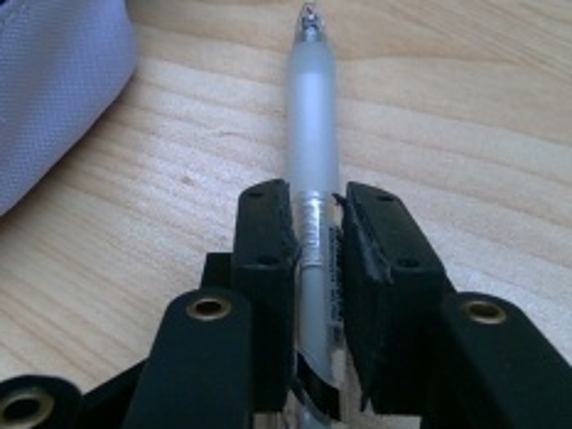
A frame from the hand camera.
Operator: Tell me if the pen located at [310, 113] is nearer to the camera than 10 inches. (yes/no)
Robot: yes
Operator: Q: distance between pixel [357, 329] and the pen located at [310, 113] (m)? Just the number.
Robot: 0.046
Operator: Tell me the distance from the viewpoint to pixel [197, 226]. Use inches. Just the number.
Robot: 4.8
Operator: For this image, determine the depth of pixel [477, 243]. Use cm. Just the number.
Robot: 12.3
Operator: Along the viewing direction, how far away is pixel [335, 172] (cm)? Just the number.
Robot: 10.5
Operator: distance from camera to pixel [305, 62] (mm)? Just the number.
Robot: 121
